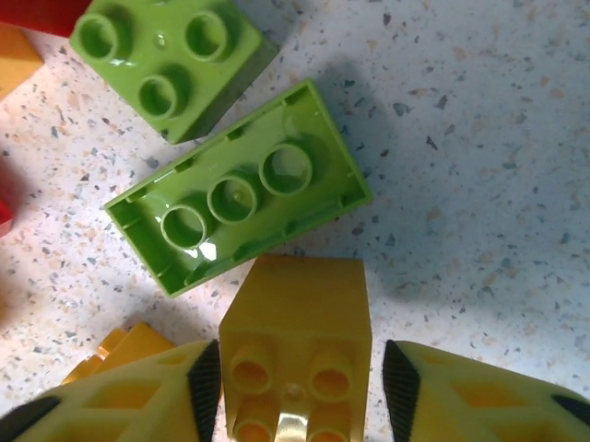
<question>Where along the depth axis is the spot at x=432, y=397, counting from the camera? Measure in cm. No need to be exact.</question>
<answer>6 cm.</answer>
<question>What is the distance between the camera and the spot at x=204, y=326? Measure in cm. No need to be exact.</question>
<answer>12 cm.</answer>
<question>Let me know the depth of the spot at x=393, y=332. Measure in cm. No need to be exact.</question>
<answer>11 cm.</answer>
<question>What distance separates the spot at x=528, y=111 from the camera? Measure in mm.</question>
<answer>88 mm.</answer>
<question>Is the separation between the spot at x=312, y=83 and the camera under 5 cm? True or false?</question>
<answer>False.</answer>
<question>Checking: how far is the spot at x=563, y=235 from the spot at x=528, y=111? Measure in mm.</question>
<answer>35 mm.</answer>
